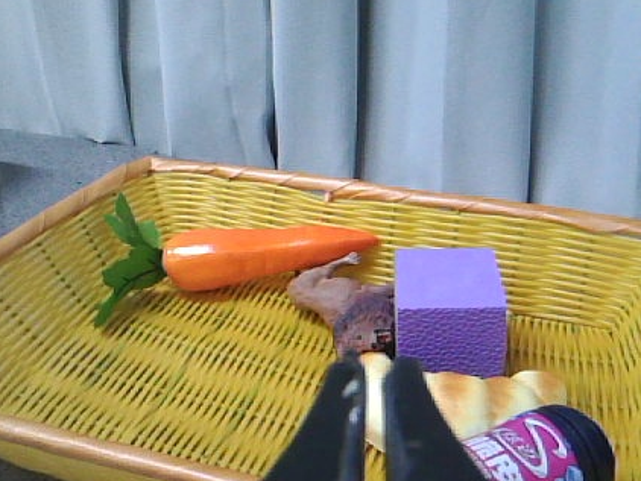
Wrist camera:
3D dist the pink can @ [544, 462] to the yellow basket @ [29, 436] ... 20cm
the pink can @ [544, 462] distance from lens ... 30cm
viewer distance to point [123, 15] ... 73cm
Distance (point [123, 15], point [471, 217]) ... 43cm
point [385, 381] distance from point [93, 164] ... 67cm
